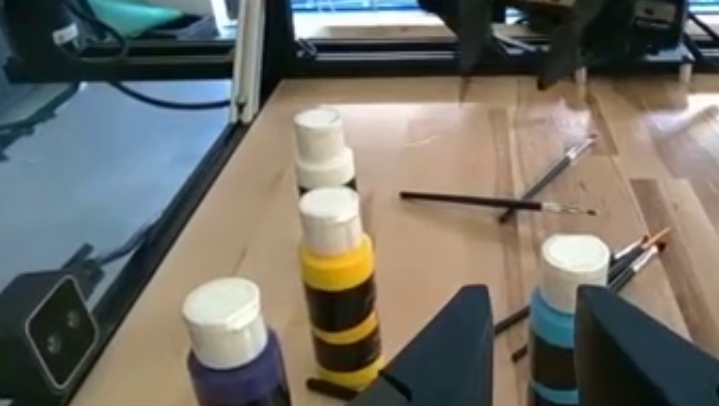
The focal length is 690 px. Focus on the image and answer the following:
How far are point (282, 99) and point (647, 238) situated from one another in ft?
1.278

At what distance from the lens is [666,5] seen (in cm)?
38.6

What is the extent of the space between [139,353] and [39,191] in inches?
87.60

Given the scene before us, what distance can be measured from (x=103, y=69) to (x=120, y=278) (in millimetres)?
400

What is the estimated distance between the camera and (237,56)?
0.665 metres

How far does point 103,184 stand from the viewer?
2.433 metres

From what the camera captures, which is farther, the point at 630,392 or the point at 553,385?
the point at 553,385

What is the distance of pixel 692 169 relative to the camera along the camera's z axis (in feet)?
1.645

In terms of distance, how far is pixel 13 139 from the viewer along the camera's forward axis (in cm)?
281.4

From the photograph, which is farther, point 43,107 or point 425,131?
point 43,107

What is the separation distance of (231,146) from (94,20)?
1.019 ft

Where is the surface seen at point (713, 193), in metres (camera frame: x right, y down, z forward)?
(0.259, -0.007, 0.469)

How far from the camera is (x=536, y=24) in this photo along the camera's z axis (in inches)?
17.12

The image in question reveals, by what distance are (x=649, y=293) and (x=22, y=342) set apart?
0.321 meters

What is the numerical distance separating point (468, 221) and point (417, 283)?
7.5cm

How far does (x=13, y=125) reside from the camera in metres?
2.866

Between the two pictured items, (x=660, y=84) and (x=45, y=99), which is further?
(x=45, y=99)

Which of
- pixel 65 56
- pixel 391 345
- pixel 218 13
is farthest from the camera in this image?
pixel 218 13

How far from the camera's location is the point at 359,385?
347 millimetres

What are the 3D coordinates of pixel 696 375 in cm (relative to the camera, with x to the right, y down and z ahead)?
(3.5, 1.8, 6.7)

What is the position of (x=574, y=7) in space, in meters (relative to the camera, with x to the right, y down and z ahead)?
(0.129, -0.117, 0.395)

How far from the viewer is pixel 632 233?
43.7cm

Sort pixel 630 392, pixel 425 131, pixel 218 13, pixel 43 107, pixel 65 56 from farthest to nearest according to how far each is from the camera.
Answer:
pixel 218 13 > pixel 43 107 > pixel 65 56 > pixel 425 131 > pixel 630 392
